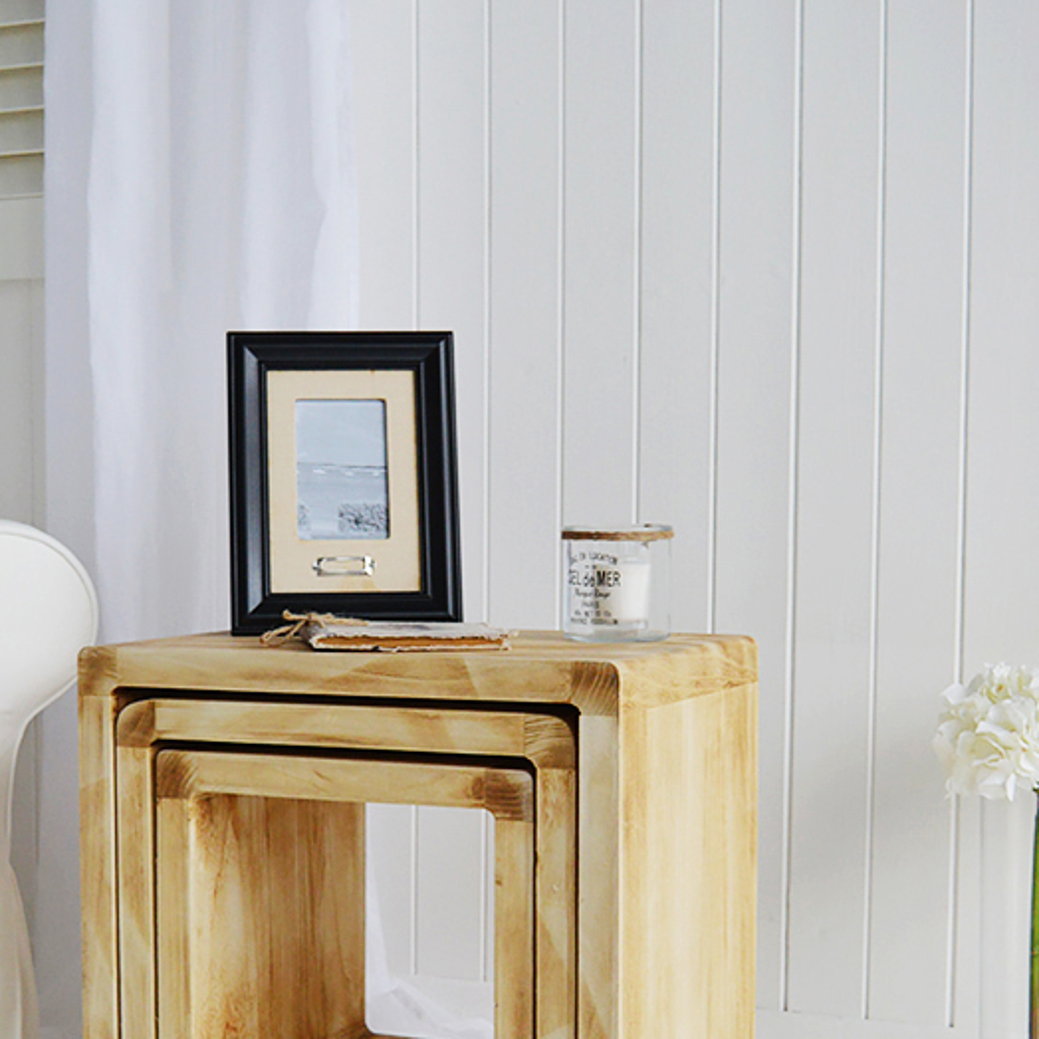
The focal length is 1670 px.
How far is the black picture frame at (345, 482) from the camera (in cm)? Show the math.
Opposite edges: (350, 330), (350, 617)
True size ≈ 25.7 cm
Size in pixels = 617 − 330 = 287 px
Depth = focal length × true size / size in pixels = 1670 × 25.7 / 287 = 149.5 cm
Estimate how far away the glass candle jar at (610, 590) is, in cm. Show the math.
Opposite edges: (617, 529), (617, 640)
True size ≈ 9.1 cm
Size in pixels = 640 − 529 = 111 px
Depth = focal length × true size / size in pixels = 1670 × 9.1 / 111 = 136.9 cm
